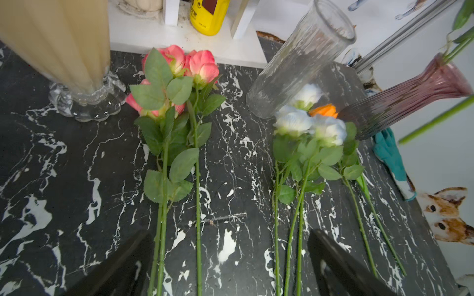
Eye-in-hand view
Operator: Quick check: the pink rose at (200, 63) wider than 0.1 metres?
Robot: No
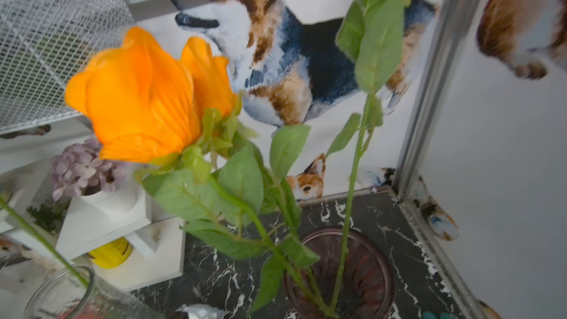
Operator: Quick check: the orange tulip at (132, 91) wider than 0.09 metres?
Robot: No
